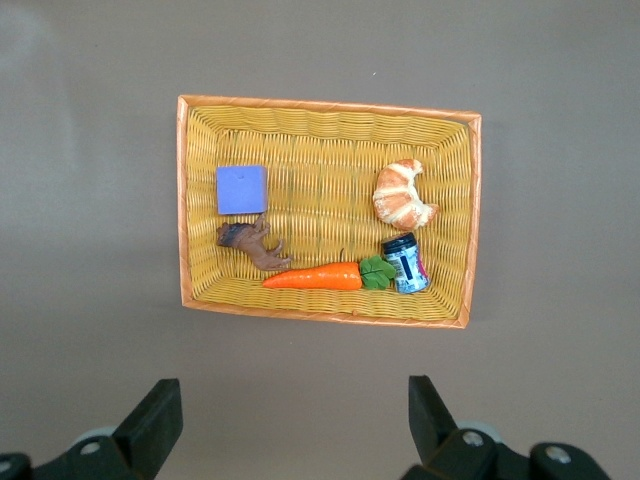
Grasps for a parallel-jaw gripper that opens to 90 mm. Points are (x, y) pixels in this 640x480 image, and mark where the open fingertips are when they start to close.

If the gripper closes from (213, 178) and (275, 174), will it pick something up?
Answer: Yes

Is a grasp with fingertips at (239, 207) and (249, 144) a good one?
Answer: No

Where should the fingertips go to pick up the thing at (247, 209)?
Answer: [[236, 158], [238, 222]]

